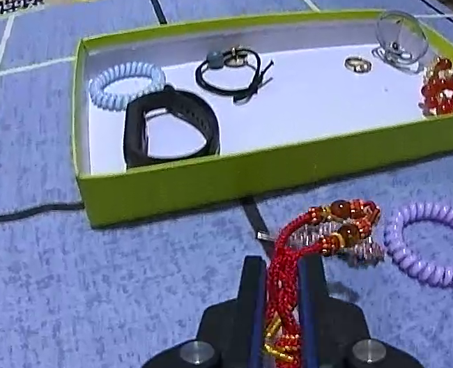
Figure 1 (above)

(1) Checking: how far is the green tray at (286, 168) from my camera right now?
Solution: In this image, the depth of the green tray at (286, 168) is roughly 21.3 cm.
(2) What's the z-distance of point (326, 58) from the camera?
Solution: Along the camera's viewing axis, point (326, 58) is 32.8 cm out.
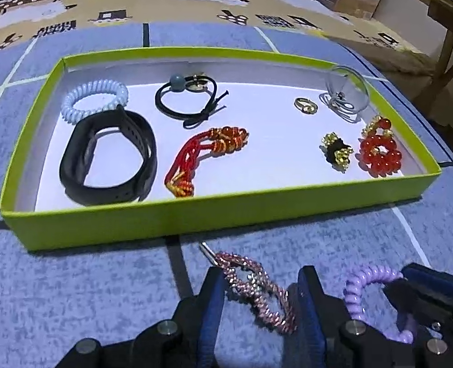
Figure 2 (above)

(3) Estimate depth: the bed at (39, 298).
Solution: The picture puts the bed at (39, 298) at a depth of 10.1 cm.
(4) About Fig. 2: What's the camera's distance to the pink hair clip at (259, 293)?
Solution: The z-distance from the camera to the pink hair clip at (259, 293) is 12.0 cm.
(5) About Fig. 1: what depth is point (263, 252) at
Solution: The depth of point (263, 252) is 19.8 cm.
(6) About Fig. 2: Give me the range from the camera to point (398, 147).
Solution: The distance between the lens and point (398, 147) is 20.9 cm.
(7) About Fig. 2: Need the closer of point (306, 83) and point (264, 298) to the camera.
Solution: Between point (306, 83) and point (264, 298), the one closer to the camera is point (264, 298).
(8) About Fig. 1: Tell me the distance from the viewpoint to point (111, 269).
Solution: Seen from the camera, point (111, 269) lies at a depth of 19.0 cm.
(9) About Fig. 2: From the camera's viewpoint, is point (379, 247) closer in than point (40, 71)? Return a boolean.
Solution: True
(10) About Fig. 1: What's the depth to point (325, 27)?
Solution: Seen from the camera, point (325, 27) lies at a depth of 33.4 cm.
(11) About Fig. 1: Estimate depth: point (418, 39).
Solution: The picture puts point (418, 39) at a depth of 32.8 cm.
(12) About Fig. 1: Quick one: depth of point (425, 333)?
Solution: Point (425, 333) sits 16.4 cm from the camera.
